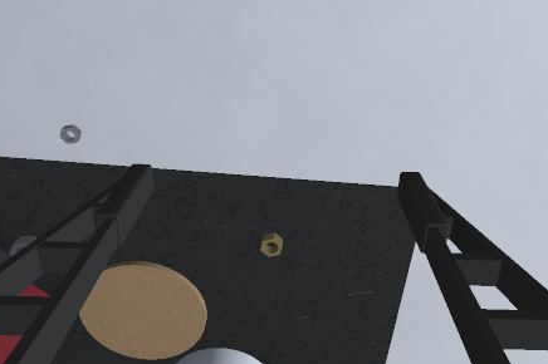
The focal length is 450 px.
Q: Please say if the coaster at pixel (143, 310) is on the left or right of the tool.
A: left
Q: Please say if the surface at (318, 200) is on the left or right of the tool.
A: right
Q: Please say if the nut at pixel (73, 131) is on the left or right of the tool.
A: left
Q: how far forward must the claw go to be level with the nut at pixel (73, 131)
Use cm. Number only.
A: 9.6
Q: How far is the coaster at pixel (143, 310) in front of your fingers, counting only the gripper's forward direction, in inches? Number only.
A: 3.9
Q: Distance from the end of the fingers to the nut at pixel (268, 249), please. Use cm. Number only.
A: 14.3
